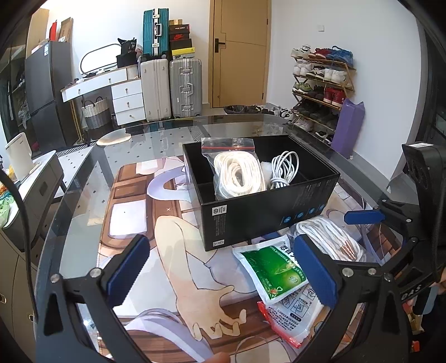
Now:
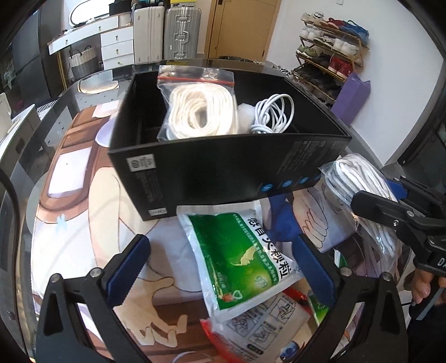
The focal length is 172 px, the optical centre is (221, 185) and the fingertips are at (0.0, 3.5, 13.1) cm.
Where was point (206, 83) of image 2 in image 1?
[237, 150]
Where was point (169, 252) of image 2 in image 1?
[227, 269]
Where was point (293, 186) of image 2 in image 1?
[305, 216]
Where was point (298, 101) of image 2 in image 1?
[301, 153]
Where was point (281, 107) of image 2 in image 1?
[289, 160]
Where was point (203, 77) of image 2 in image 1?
[233, 145]
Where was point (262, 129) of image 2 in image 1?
[278, 180]
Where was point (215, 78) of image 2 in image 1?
[240, 145]
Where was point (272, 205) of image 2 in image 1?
[292, 231]
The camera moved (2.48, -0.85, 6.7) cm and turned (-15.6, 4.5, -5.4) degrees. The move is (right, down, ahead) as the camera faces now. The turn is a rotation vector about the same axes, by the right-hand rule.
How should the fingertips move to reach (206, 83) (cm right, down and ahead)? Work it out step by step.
In image 1: (237, 150)
Lens distortion: too large to triangulate
Depth by eye: about 14.2 cm
Right of the camera: about -1.4 cm
Down from the camera: about -9.8 cm
Offset = (right, down, depth) - fingertips = (-1.4, -9.8, 14.2) - (0.0, 3.5, 13.1) = (-1.4, -13.3, 1.1) cm
Would the fingertips close on that exact spot? no
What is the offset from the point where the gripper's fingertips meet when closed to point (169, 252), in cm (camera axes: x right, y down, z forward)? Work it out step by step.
In image 1: (227, 269)
Lens distortion: too large to triangulate
Depth by eye: about 11.3 cm
Right of the camera: about -3.8 cm
Down from the camera: about 4.8 cm
Offset = (right, down, depth) - fingertips = (-3.8, 4.8, 11.3) - (0.0, 3.5, 13.1) = (-3.8, 1.3, -1.8) cm
Would the fingertips close on that exact spot? maybe
